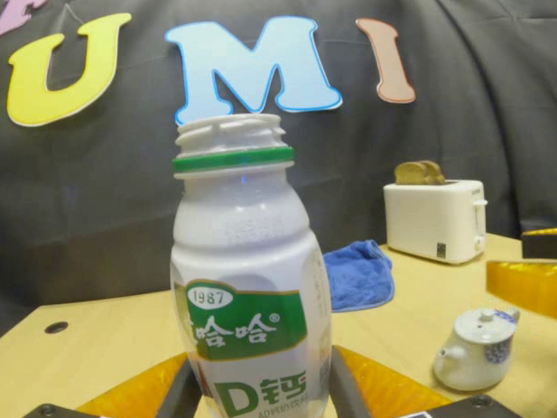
distance pixel (368, 69) to the teapot at pixel (477, 340): 31.1 inches
est. distance pixel (455, 374) to pixel (48, 368): 22.5 inches
nearest to cam (the teapot at pixel (477, 340)|pixel (377, 386)): pixel (377, 386)
depth order pixel (48, 368) vs pixel (287, 13) - farther: pixel (287, 13)
